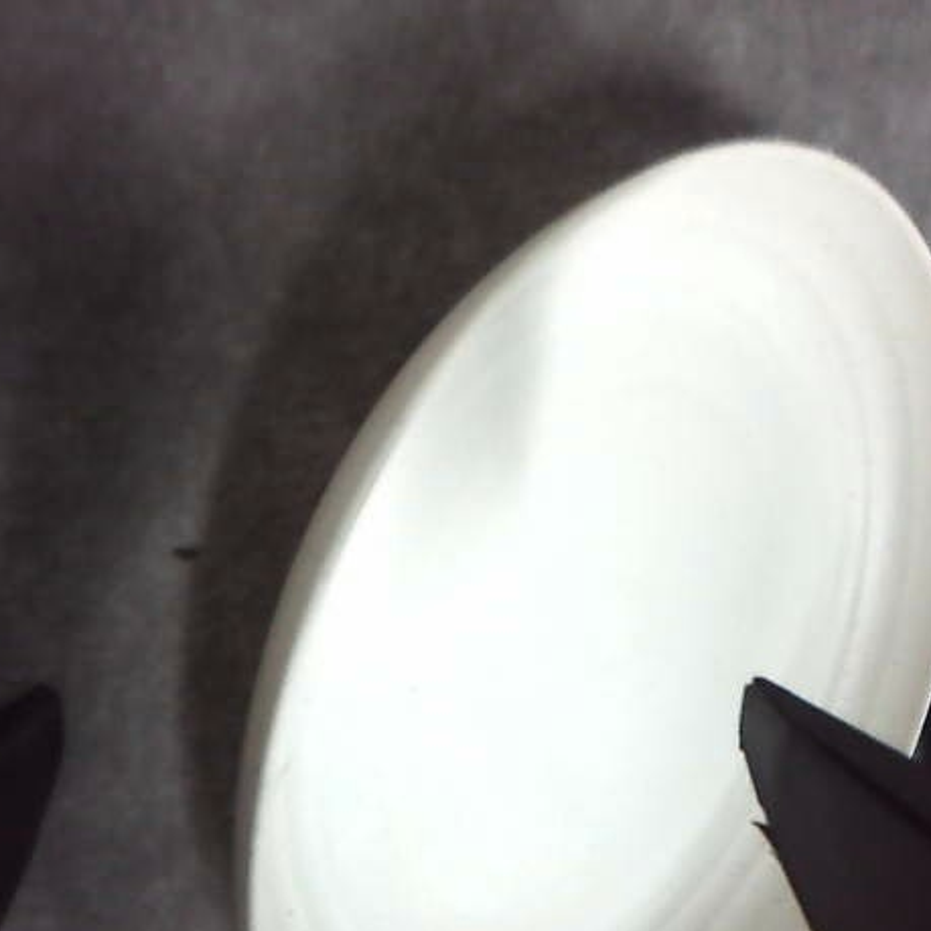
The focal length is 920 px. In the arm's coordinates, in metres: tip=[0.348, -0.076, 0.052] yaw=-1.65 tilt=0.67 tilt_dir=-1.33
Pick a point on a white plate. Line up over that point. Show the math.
White plate: pixel (662, 475)
Spot straight below the gripper: (311, 656)
Gap right in the image ≈ 0.084 m
Gap up in the image ≈ 0.021 m
Image right, in the arm's axes = (cos(yaw), sin(yaw)) = (cos(-1.65), sin(-1.65)) = (-0.079, -0.997)
Image up, in the arm's axes = (-sin(yaw), cos(yaw)) = (0.997, -0.079)
Move = gap right × image right + gap up × image up = 0.084 × (-0.079, -0.997) + 0.021 × (0.997, -0.079) = (0.014, -0.085) m
New position = tip + move = (0.348, -0.076) + (0.014, -0.085) = (0.362, -0.161) m
Distance to move = √(0.014² + (-0.085)²) = 0.086 m
Lined up before the move (within 0.02 m)? 0.086 ≥ 0.02, so no
